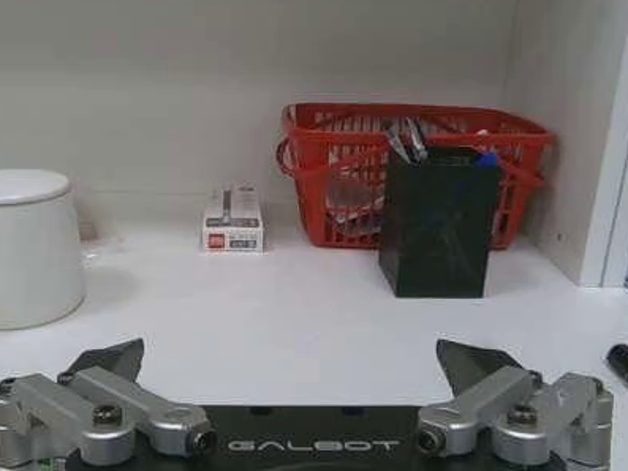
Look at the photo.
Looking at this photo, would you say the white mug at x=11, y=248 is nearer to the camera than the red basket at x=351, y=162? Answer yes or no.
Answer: yes
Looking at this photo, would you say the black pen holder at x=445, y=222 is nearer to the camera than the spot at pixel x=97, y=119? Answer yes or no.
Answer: yes
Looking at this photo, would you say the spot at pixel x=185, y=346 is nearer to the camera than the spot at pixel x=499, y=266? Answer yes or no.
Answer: yes
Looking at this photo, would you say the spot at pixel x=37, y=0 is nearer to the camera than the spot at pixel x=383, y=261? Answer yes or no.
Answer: no
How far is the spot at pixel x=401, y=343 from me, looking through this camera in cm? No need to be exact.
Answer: 43 cm
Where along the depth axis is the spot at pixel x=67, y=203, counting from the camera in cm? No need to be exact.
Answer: 43 cm
